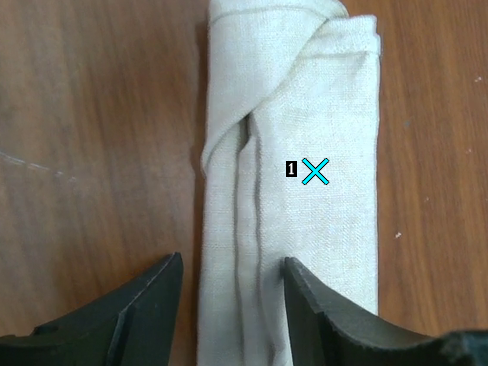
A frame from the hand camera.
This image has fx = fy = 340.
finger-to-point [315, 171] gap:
5.6 cm
